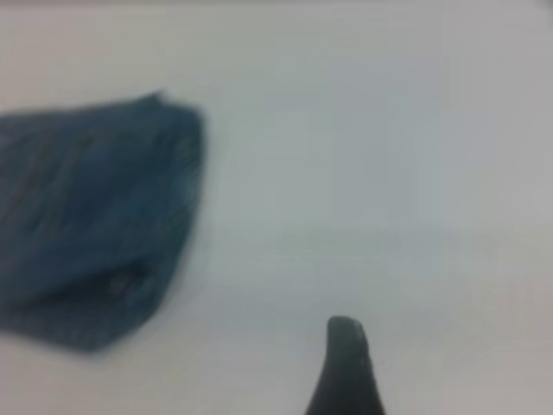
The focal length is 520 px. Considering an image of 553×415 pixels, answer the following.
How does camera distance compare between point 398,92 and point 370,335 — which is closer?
point 370,335

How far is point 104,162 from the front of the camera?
1.631ft

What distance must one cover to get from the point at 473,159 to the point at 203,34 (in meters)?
0.367

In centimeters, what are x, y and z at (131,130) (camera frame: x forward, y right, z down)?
(52.2, -13.8, -8.1)

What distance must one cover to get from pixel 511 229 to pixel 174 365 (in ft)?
1.048

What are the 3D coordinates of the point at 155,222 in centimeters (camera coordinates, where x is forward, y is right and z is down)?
(46.9, -10.3, 0.9)

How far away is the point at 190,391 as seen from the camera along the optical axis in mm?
424

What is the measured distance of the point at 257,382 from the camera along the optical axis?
42.3 cm

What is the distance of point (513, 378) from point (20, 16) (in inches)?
28.76

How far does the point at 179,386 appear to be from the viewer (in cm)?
42.6

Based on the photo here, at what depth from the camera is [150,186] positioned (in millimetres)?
492

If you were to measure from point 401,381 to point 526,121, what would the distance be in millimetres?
311

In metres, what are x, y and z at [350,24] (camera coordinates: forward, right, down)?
(0.662, 0.098, -0.235)

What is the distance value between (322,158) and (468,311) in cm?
20.6

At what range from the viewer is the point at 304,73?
2.029 ft

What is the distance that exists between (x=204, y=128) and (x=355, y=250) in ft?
0.678

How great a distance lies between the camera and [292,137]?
56.4 centimetres

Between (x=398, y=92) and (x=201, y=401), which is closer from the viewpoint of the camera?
(x=201, y=401)

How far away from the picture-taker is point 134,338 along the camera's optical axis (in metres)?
0.450

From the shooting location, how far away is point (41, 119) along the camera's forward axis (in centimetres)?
55.7
